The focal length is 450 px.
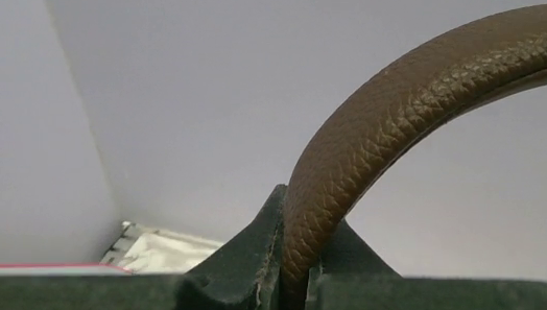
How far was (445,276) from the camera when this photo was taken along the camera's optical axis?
647 mm

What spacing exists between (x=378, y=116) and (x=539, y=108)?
0.453 m

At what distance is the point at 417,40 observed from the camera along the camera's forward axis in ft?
1.485

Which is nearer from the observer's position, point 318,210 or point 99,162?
point 318,210

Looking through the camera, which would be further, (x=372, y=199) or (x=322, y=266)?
(x=372, y=199)

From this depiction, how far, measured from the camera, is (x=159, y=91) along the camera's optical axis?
0.638 meters

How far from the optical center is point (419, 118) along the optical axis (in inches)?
3.00

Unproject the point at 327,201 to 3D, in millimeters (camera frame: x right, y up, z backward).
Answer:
(10, -9, -82)

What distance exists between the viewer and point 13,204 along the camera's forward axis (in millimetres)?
624

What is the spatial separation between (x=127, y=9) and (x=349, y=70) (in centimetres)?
28.6

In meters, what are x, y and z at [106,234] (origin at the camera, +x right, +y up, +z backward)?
(-0.284, -0.136, -0.823)

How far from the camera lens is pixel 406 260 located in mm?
656

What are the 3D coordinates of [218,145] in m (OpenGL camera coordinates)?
(-0.075, 0.014, -0.657)

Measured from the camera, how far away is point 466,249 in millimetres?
603

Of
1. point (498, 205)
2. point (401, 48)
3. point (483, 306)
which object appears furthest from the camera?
point (498, 205)

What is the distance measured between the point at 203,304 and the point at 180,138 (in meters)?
0.651

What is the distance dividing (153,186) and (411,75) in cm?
72.0

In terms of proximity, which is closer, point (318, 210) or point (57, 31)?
point (318, 210)

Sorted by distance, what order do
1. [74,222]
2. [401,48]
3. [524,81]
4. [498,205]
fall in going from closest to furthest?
[524,81] < [401,48] < [498,205] < [74,222]

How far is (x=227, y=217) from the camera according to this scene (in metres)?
0.745

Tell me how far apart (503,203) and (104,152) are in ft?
1.969

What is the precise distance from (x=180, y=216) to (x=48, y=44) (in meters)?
0.328

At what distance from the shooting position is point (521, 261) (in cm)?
57.9
